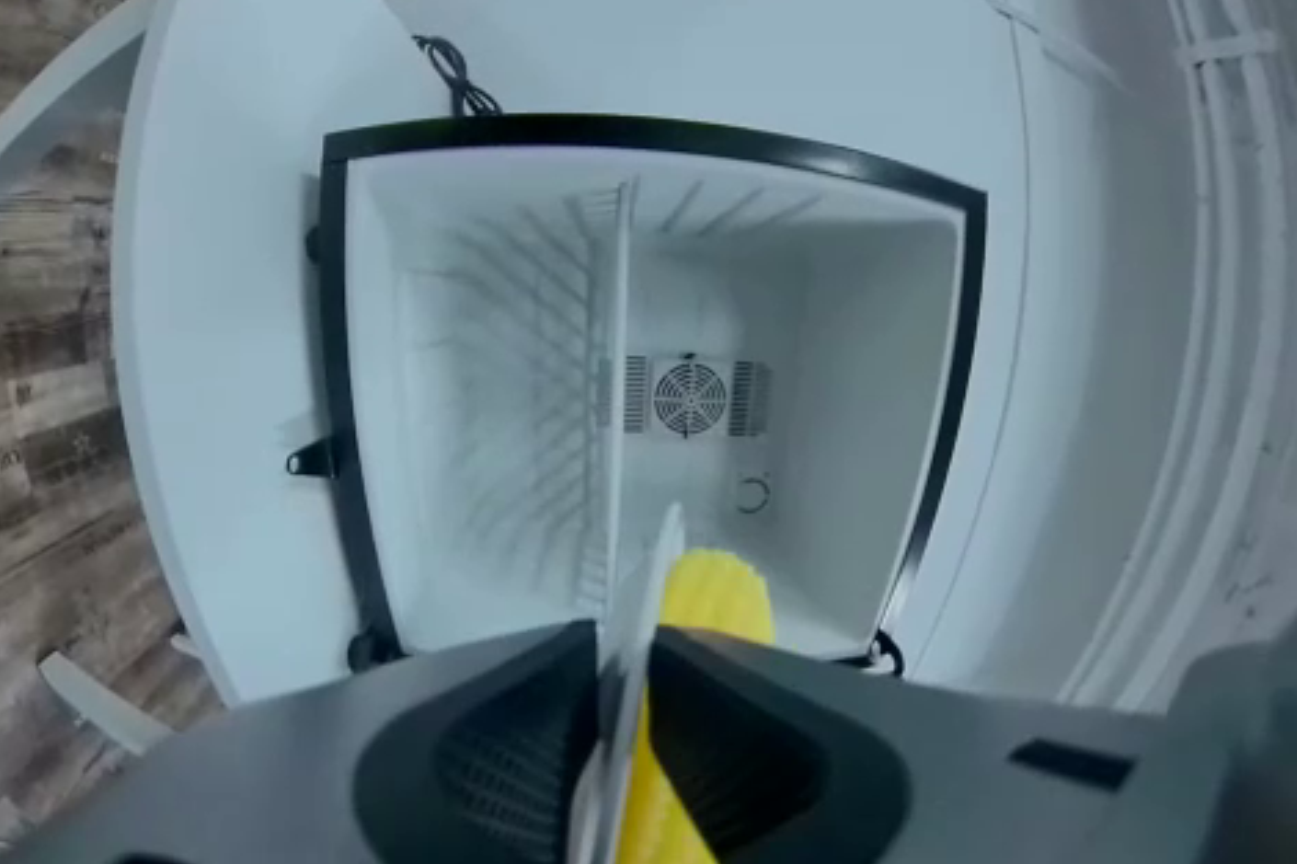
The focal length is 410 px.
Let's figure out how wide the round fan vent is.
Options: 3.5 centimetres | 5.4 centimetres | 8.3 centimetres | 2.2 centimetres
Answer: 8.3 centimetres
